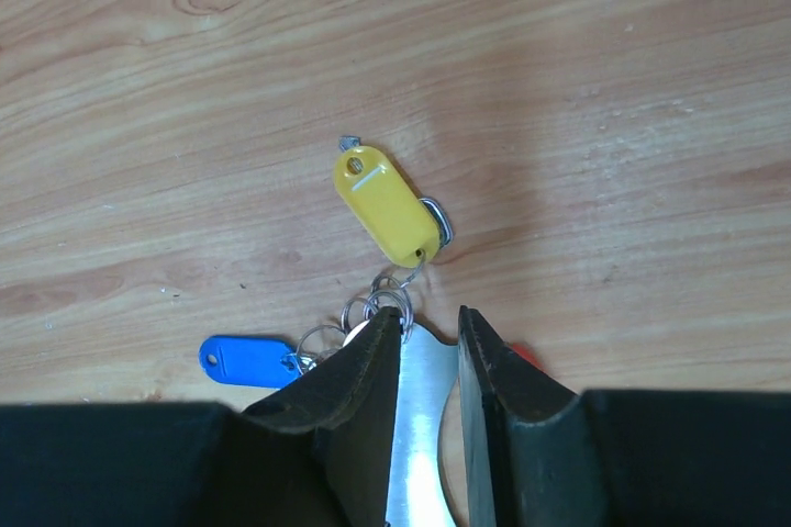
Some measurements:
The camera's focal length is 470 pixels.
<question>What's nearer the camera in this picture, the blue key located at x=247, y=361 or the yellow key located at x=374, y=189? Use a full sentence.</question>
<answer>In the comparison between the blue key located at x=247, y=361 and the yellow key located at x=374, y=189, the closer to the camera is the yellow key.</answer>
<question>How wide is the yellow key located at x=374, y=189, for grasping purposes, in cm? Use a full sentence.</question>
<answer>The span of the yellow key located at x=374, y=189 from edge to edge is 2.2 cm.</answer>
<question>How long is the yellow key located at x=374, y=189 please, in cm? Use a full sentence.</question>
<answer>The maximum extent of the yellow key located at x=374, y=189 is roughly 4.9 cm.</answer>
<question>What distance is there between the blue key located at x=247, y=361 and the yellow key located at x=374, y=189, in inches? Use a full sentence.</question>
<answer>A string stretched from the blue key located at x=247, y=361 to the yellow key located at x=374, y=189 would measure 3.8 in.</answer>
